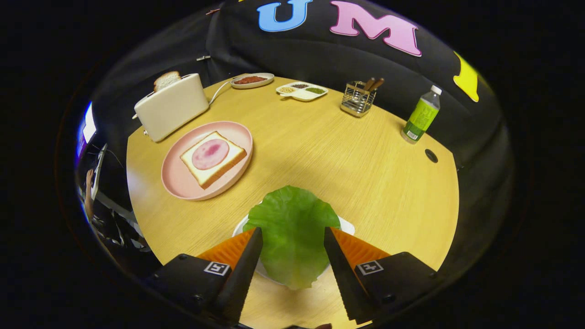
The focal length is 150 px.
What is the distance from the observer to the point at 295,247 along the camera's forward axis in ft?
0.504

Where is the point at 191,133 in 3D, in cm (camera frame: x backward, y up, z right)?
(-27.8, 9.9, -24.7)

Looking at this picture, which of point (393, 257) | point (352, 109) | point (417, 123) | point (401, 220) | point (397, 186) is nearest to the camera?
point (393, 257)

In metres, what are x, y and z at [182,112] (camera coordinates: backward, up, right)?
(-0.300, 0.191, -0.326)

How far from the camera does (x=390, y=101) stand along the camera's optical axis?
17.60 inches

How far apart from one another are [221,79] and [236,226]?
3.732ft

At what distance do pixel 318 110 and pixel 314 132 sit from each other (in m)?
0.120

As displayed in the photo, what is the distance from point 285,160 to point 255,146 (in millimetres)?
79

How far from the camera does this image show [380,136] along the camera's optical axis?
34.1cm

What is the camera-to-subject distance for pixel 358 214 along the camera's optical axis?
0.715ft

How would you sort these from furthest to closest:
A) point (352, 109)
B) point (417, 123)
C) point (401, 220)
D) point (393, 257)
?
point (352, 109)
point (417, 123)
point (401, 220)
point (393, 257)

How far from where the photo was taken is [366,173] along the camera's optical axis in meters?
0.268

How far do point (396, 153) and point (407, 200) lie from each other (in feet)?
0.456

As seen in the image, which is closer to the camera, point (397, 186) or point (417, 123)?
point (397, 186)

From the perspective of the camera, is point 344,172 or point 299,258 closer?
point 299,258

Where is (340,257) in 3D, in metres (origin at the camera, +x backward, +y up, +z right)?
(-0.093, -0.077, 0.033)

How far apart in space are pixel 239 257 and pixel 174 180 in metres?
0.247

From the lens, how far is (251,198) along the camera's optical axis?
0.771 feet

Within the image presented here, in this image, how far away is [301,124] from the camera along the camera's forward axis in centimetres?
36.2

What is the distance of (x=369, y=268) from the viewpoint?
64mm

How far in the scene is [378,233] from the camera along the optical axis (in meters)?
0.197

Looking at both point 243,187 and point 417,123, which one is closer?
point 243,187

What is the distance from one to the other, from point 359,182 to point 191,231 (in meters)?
0.319
